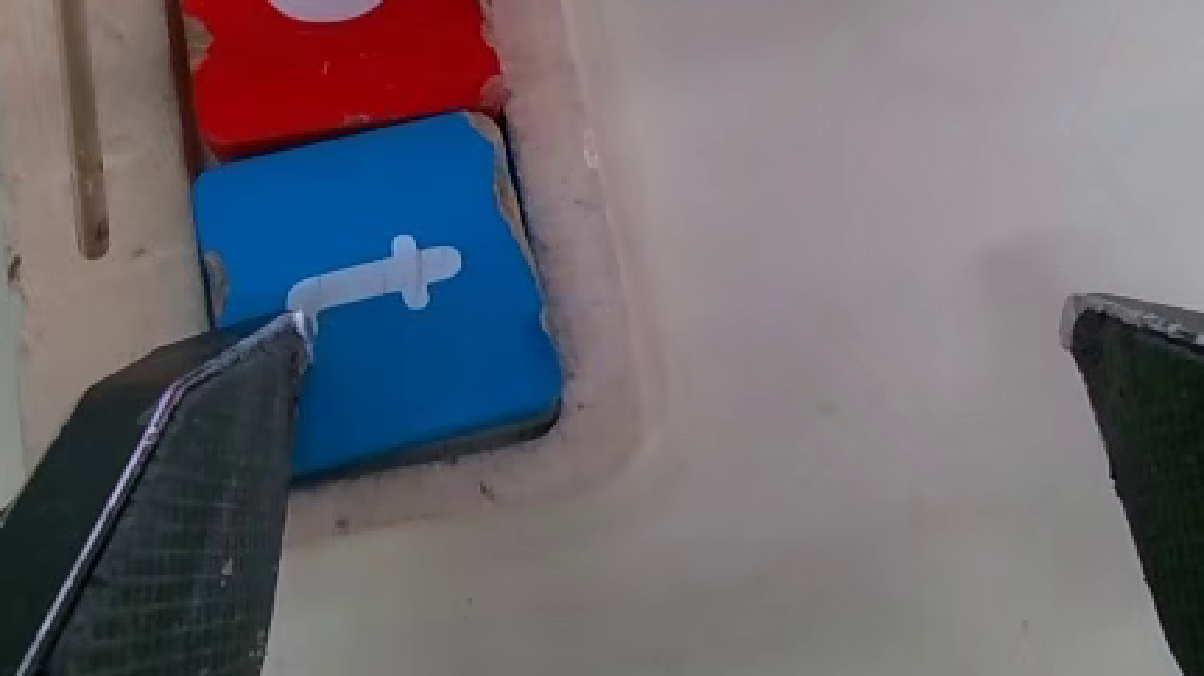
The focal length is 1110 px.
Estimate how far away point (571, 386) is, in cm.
10.9
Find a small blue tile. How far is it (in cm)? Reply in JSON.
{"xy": [442, 361], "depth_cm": 10.3}
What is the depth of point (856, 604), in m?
0.106
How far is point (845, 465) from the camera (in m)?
0.110
